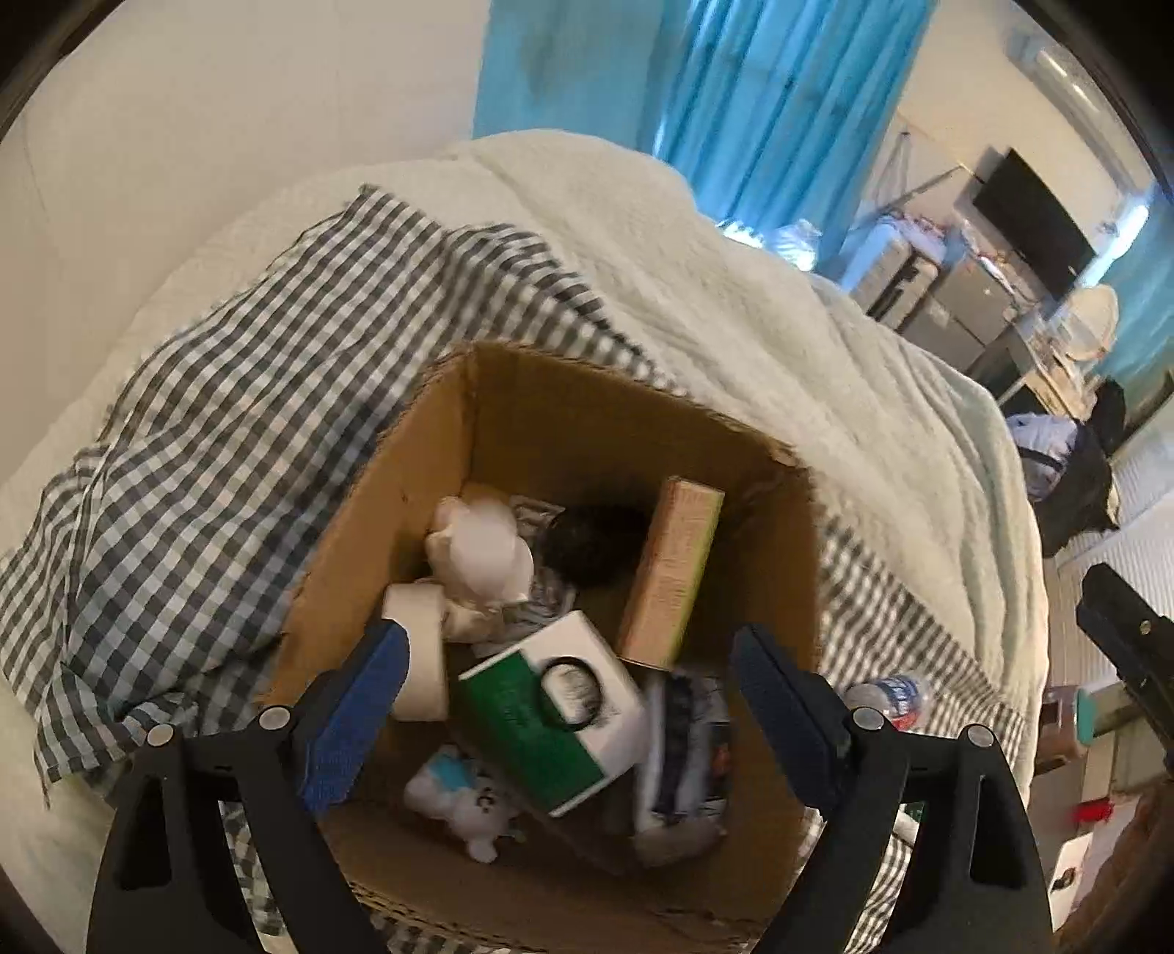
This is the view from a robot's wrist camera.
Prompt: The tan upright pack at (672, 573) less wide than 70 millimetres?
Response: Yes

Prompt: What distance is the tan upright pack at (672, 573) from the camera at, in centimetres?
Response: Around 23.5 centimetres

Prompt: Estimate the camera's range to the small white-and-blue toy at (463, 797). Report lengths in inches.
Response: Around 7.6 inches

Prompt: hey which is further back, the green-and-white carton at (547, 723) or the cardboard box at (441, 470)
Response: The cardboard box

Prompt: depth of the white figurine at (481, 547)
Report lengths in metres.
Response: Around 0.241 metres

